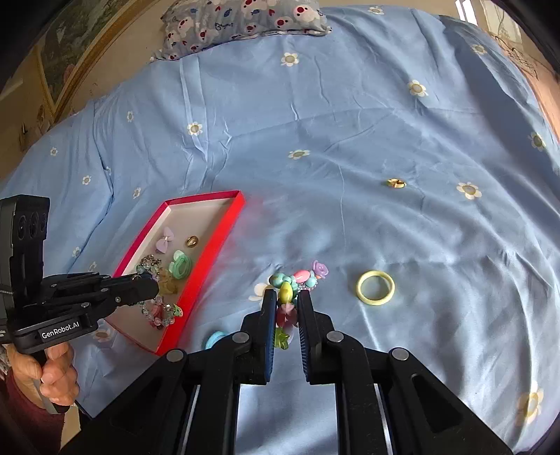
Point (392, 299) appears at a camera distance of 0.183 m.
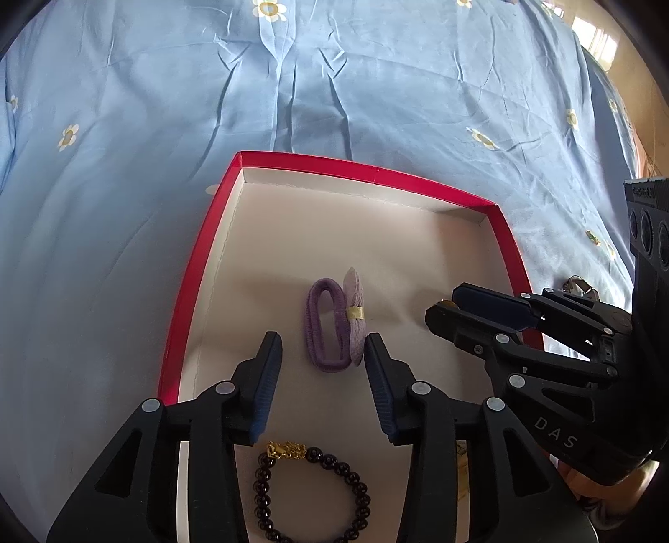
Point (188, 231) appears at a camera distance of 0.148 m.
